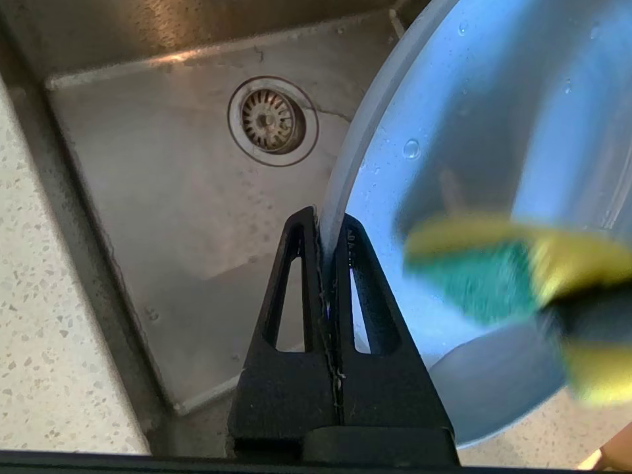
Prompt: Determine whether the surface at (x=479, y=170) is located at a distance greater than 100 millimeters from the camera. Write 1 for yes and 0 for no.
Response: 1

Prompt: Give me the direct distance from the surface at (x=94, y=146) to the surface at (x=292, y=45). No need to be exact. Tell me briefly.
Response: Looks like 289 millimeters.

Prompt: How far do you reckon the surface at (x=122, y=120) is from the surface at (x=341, y=20)? No need to be exact. Tell me briefly.
Response: approx 337 millimeters

Prompt: the surface at (x=350, y=81) vs the surface at (x=94, y=146), which is further away
Tell me briefly.
Response: The surface at (x=350, y=81) lies farther out.

Prompt: Who's farther from the camera here, the surface at (x=341, y=20) or the surface at (x=122, y=120)? Tell me briefly.
Response: It's the surface at (x=341, y=20).

Prompt: If I'm looking through this camera, how far away is the surface at (x=292, y=45)? No need to be exact. Tell me briefly.
Response: Maybe 570 millimeters.

Prompt: So is the surface at (x=49, y=343) further from the camera than 500 millimeters, would you say? Write 1 for yes and 0 for no.
Response: 0

Prompt: Calculate the distance from the surface at (x=479, y=170) to the surface at (x=49, y=343). No need to be exact. Tell me briefly.
Response: I'd say 231 millimeters.

